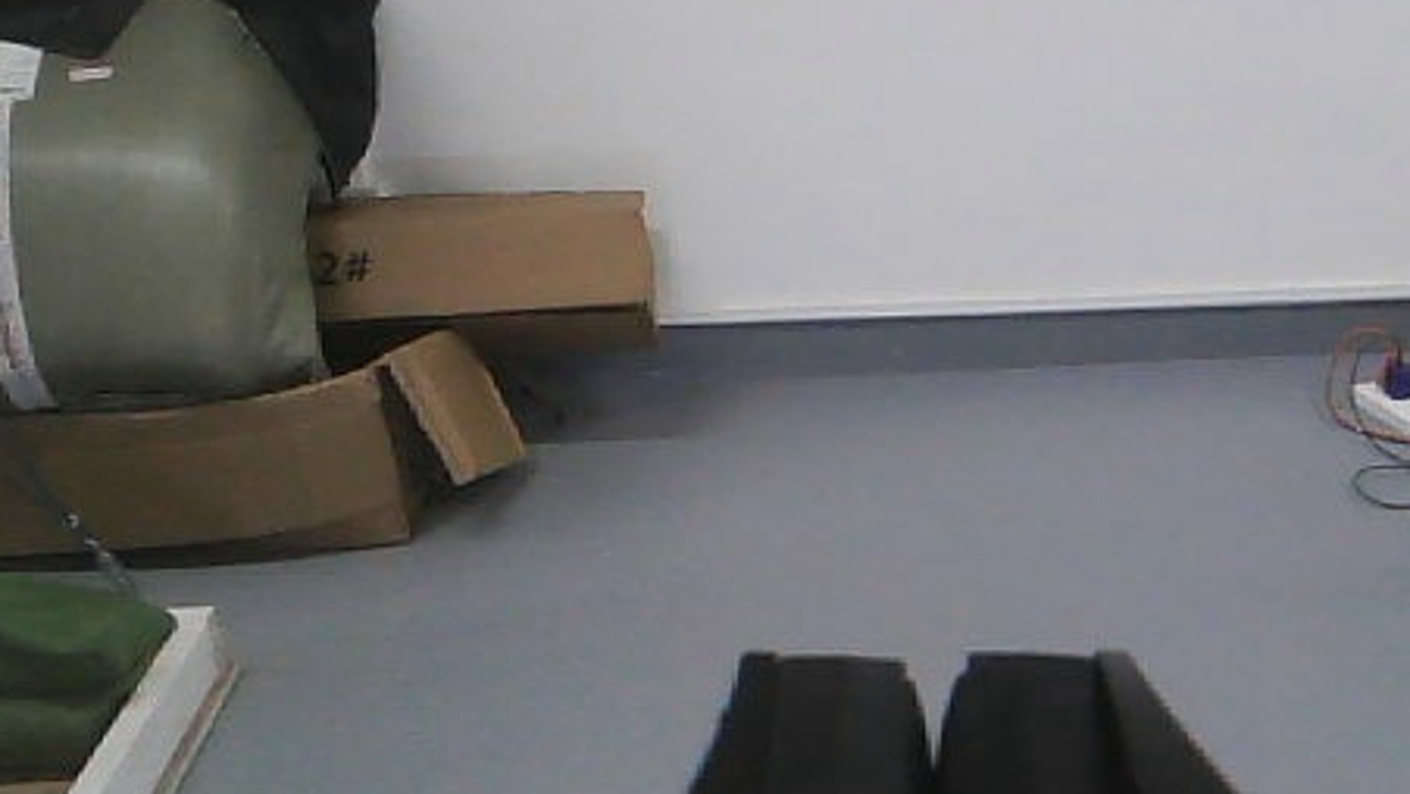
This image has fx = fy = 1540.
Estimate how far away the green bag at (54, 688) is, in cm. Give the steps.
True size ≈ 19.3 cm
Opposite edges: (54, 582), (54, 776)
Size in pixels = 776 - 582 = 194 px
Depth = focal length × true size / size in pixels = 1540 × 19.3 / 194 = 153.2 cm
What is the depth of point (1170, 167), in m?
2.552
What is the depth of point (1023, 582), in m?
1.959
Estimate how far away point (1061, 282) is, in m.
2.613
